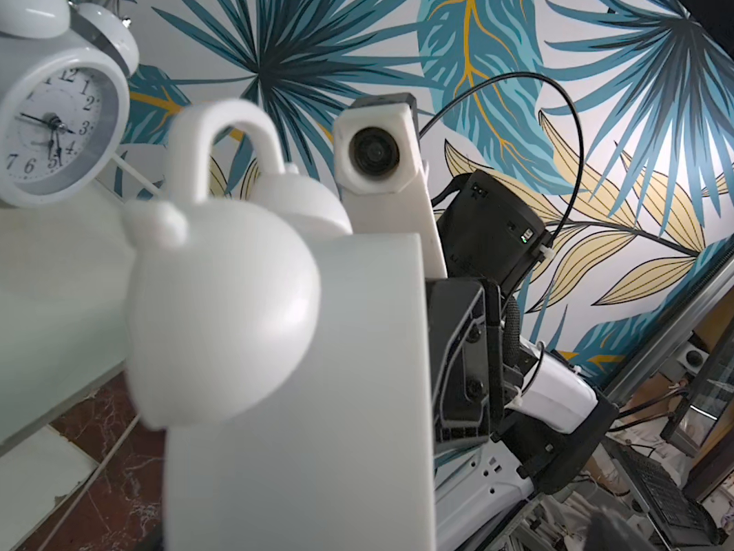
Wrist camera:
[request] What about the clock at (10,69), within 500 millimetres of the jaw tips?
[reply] Yes
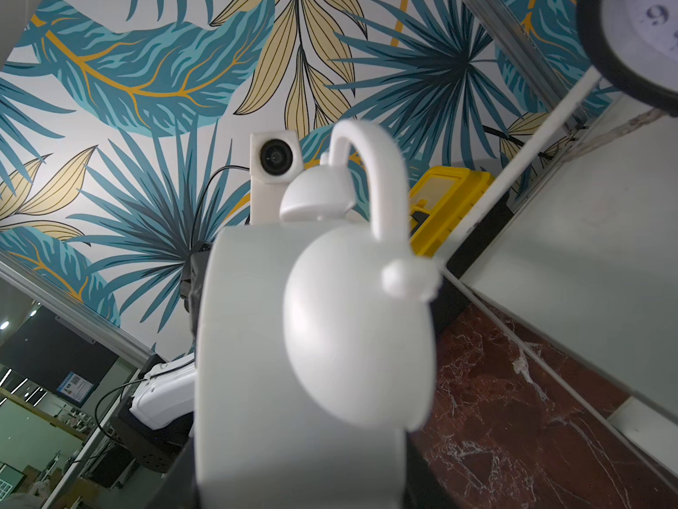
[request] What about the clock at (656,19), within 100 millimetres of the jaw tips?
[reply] No
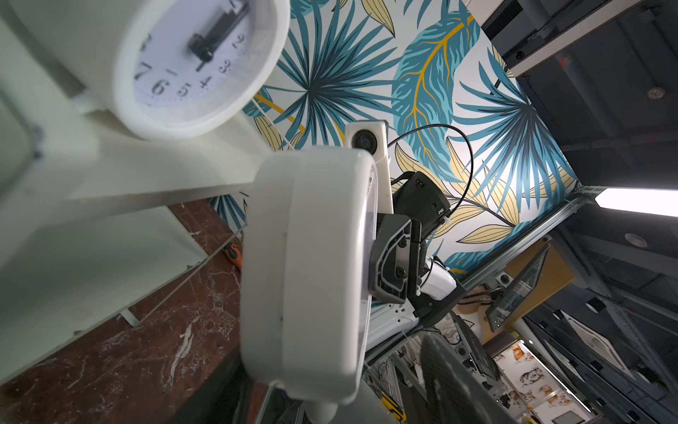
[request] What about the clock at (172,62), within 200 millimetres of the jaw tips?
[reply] Yes
